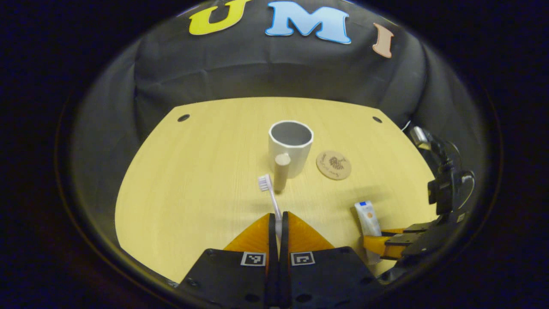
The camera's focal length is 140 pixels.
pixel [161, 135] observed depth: 14.7 in.
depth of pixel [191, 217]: 8.1 in.
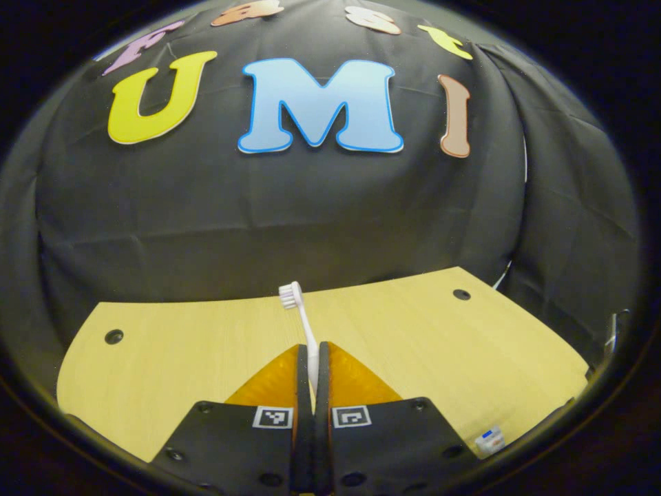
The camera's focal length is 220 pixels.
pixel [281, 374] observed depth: 3.7 in.
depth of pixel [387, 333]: 16.0 in.
